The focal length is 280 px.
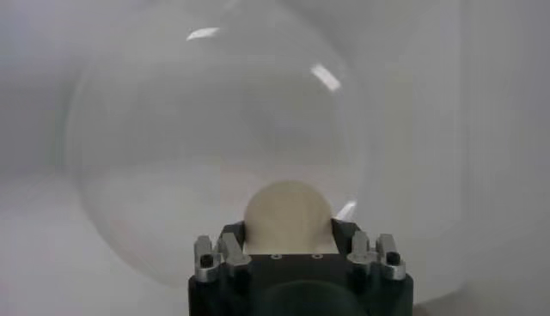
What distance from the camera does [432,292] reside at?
42.8 cm

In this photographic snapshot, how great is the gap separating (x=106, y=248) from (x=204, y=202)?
107 millimetres

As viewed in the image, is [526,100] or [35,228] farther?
[526,100]

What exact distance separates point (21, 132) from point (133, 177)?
0.337 ft

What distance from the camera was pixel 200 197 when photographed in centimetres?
30.6

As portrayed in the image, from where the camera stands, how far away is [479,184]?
1.410ft

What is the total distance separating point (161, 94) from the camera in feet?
0.94

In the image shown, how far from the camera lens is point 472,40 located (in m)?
0.41

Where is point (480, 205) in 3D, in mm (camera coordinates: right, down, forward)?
(314, 65, 432)

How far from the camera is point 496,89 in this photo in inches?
16.16

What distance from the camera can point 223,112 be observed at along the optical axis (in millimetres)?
307

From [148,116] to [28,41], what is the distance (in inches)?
4.64

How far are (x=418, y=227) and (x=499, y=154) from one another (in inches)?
6.55

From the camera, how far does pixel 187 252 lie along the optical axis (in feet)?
0.98

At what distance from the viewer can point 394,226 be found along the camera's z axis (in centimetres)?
39.5

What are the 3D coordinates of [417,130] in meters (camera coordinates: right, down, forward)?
(0.197, -0.045, 0.396)

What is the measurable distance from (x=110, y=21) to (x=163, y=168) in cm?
15.2

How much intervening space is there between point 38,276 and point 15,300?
0.03 meters

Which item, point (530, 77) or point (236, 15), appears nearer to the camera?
point (236, 15)

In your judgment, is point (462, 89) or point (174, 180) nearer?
point (174, 180)

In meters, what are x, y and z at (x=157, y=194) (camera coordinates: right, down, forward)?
(-0.124, 0.032, 0.292)
